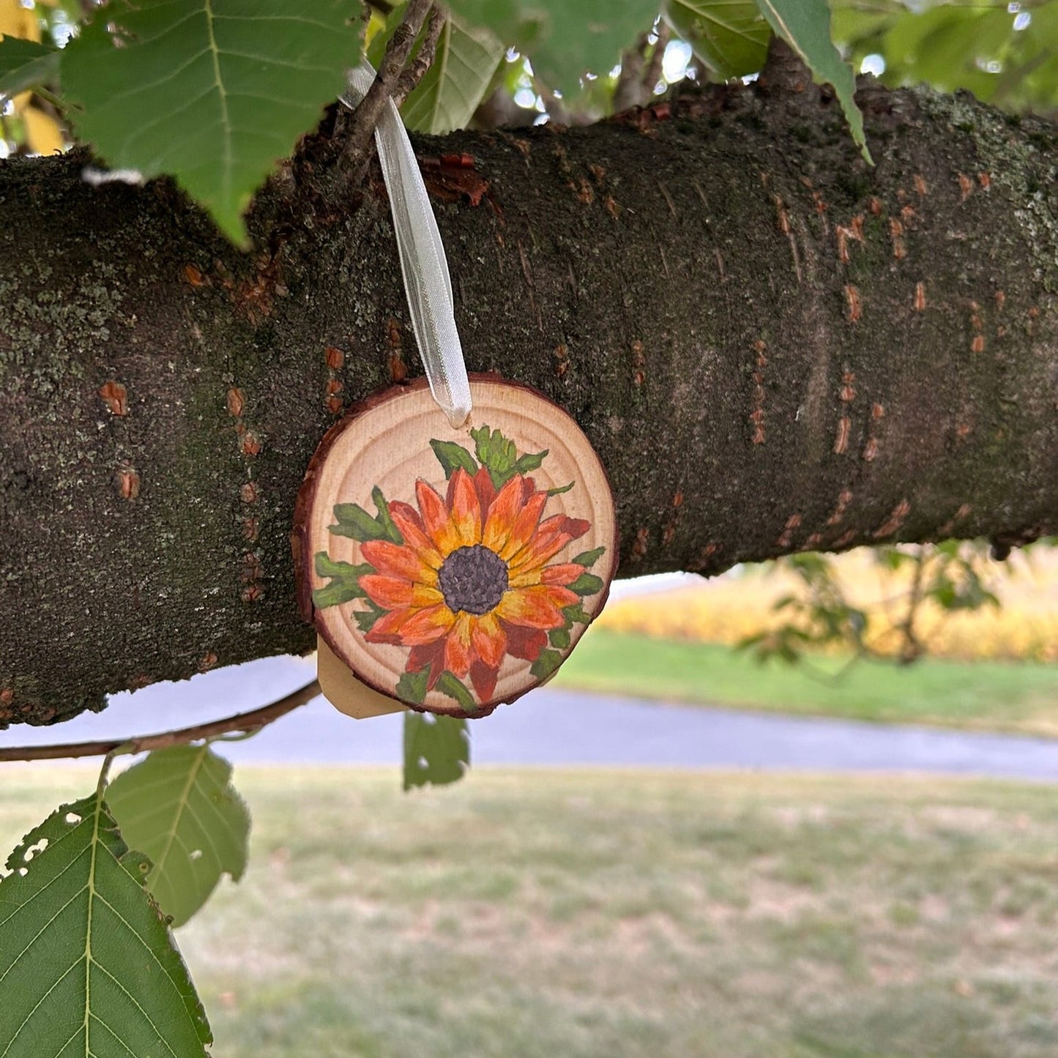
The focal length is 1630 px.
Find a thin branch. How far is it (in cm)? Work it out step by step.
Pixel: (421, 56)
Endpoints: (398, 106), (442, 11)
Span in the image = √((442 - 398)² + (106 - 11)²) = 105 px
Actual span ≈ 2.2 cm
Distance = focal length × actual span / span in the image = 1630 × 2.2 / 105 = 34.2 cm
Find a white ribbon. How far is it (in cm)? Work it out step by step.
Pixel: (418, 256)
Endpoints: (367, 62), (463, 425)
Span in the image = √((463 - 367)² + (425 - 62)²) = 375 px
Actual span ≈ 8.1 cm
Distance = focal length × actual span / span in the image = 1630 × 8.1 / 375 = 35.2 cm
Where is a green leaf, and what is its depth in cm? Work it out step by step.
Pixel: (183, 823)
Endpoints: (164, 749), (200, 906)
Span in the image = √((200 - 164)² + (906 - 749)²) = 161 px
Actual span ≈ 5.0 cm
Distance = focal length × actual span / span in the image = 1630 × 5.0 / 161 = 50.6 cm
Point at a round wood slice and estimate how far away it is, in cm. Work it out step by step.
Pixel: (455, 546)
Endpoints: (382, 692), (534, 390)
Span in the image = √((534 - 382)² + (692 - 390)²) = 338 px
Actual span ≈ 7.7 cm
Distance = focal length × actual span / span in the image = 1630 × 7.7 / 338 = 37.1 cm
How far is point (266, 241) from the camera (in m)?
0.346
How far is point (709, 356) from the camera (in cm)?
39.5
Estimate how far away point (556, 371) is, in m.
0.379
